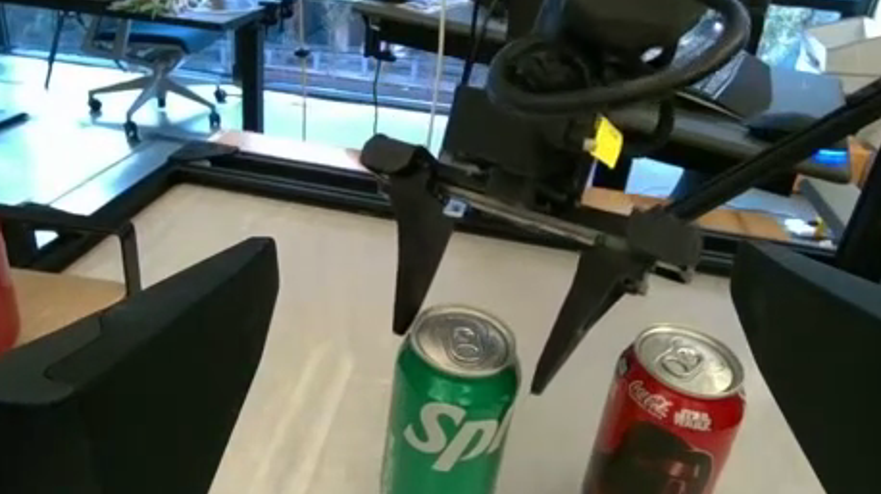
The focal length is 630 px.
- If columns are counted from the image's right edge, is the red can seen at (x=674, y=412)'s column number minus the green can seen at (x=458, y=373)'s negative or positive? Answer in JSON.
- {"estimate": "negative"}
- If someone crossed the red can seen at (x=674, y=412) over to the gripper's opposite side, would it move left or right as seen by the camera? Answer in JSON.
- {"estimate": "left"}
